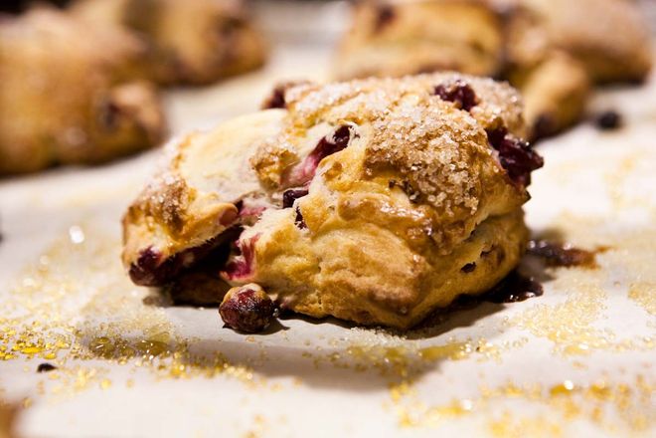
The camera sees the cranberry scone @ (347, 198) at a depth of 21.7 cm.
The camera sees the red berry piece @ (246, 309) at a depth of 21.8 cm.
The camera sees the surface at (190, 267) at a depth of 23.6 cm.
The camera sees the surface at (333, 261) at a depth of 21.9 cm.
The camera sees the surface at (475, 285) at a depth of 22.6 cm.
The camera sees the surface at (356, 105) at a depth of 22.8 cm.
